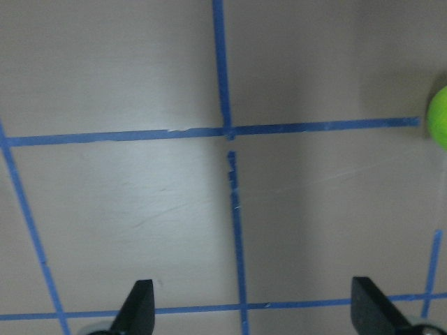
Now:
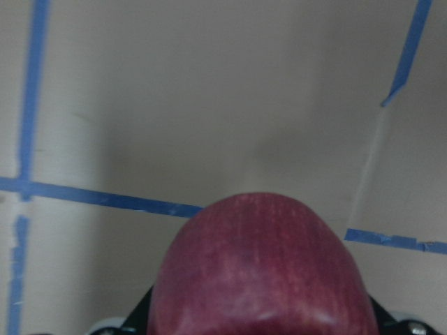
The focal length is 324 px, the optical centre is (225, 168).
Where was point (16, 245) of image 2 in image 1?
[230, 170]
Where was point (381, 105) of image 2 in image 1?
out of view
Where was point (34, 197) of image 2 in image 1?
[236, 136]
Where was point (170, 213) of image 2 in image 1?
[325, 129]
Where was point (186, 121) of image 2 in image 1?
[327, 59]
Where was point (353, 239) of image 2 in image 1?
out of view
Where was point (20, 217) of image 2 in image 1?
[230, 151]
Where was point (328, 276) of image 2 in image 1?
on the gripper
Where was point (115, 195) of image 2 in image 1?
[287, 123]
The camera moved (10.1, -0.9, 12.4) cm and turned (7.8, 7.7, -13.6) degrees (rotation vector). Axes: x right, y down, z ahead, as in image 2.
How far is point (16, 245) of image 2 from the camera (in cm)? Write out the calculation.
Same point in image 1: (230, 170)
Lens distortion: small
Without the rotation = (230, 170) rotated by (-7.8, -7.7, 13.6) degrees = (181, 210)
Parallax in x = 181 - 16 = 165 px
Pixels from centre = 181 - 225 = -44 px
Depth = (focal length * move right - pixels from centre * move ahead) / parallax = (324 * 10.1 - (-44) * 12.4) / 165 = (3272.4 - (-545.6)) / 165 = 3818 / 165 = 23.1 cm
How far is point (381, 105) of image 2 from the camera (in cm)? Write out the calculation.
Same point in image 1: out of view, so can't triangulate
Estimated depth: about 22.9 cm
